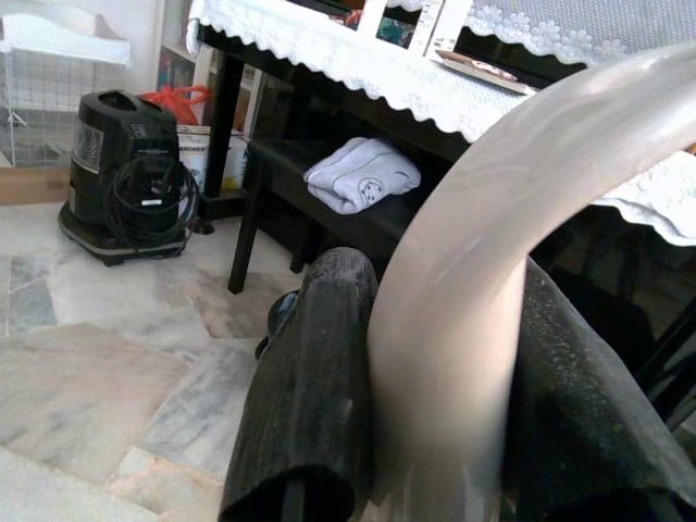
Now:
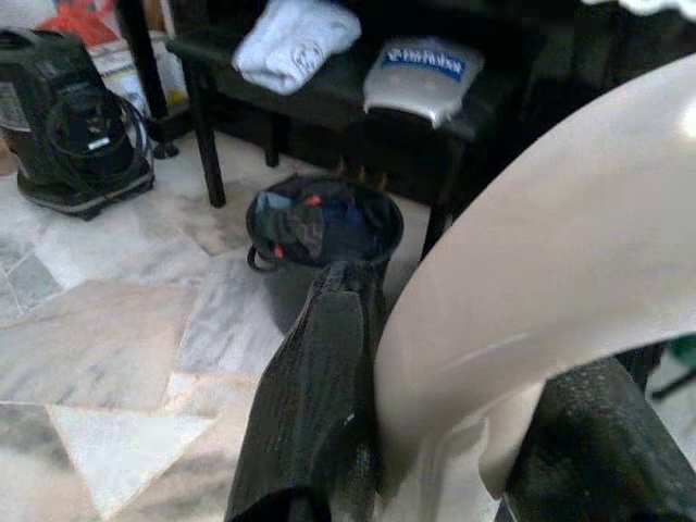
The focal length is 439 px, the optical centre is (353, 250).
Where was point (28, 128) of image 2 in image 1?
[97, 171]
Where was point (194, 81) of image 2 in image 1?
[260, 177]
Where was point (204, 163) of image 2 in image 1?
[238, 249]
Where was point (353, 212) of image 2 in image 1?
hidden
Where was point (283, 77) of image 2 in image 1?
[344, 200]
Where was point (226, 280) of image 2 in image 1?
[219, 366]
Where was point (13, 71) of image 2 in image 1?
[109, 124]
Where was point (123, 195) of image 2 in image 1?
[151, 253]
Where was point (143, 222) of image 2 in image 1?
[158, 284]
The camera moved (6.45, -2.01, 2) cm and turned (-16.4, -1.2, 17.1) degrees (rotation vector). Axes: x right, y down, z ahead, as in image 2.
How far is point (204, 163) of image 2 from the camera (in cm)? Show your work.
In image 1: (238, 249)
Lens distortion: small
Without the rotation = (238, 249) rotated by (16.4, 1.2, -17.1) degrees = (230, 156)
Parallax in x = 230 - 204 = 26 px
Pixels from centre = 230 - 353 = -123 px
Depth = (focal length * move right - pixels from centre * move ahead) / parallax = (439 * 6.45 - (-123) * 2) / 26 = (2831.55 - (-246)) / 26 = 3077.55 / 26 = 118.4 cm
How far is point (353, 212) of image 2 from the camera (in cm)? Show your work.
In image 1: hidden, so can't triangulate
Depth by eye ≈ 85.4 cm
